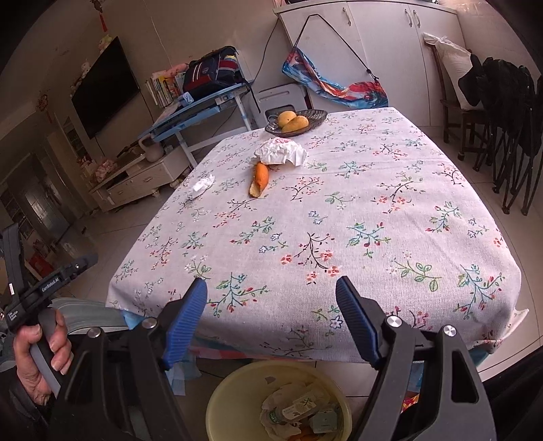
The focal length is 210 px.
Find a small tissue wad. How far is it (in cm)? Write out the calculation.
Location: (202, 185)
Opposite edges: (187, 198), (213, 175)
Span in pixels = √((213 − 187)² + (198 − 175)²) = 35 px
Actual span ≈ 6.2 cm
Distance from the camera = focal length × actual span / span in pixels = 210 × 6.2 / 35 = 37.2 cm
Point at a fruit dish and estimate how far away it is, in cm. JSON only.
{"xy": [296, 121], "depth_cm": 40.2}
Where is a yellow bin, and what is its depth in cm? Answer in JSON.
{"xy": [278, 400], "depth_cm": 35.7}
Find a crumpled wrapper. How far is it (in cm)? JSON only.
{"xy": [282, 152], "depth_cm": 30.2}
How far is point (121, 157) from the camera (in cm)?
169.4
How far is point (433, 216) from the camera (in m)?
0.15
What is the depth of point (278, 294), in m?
0.16
